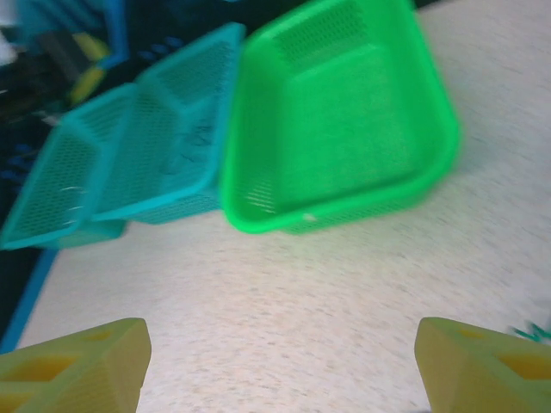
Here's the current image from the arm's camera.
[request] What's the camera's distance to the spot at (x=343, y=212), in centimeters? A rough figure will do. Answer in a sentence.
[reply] The spot at (x=343, y=212) is at a depth of 33 cm.
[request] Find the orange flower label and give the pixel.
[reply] I can't tell, because I don't see any orange flower label.
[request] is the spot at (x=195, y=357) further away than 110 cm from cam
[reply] nope
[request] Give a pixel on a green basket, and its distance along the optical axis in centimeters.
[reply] (x=336, y=129), 50 cm
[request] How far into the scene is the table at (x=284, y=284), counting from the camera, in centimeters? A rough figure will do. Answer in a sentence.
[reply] From the lens, the table at (x=284, y=284) is about 42 cm away.
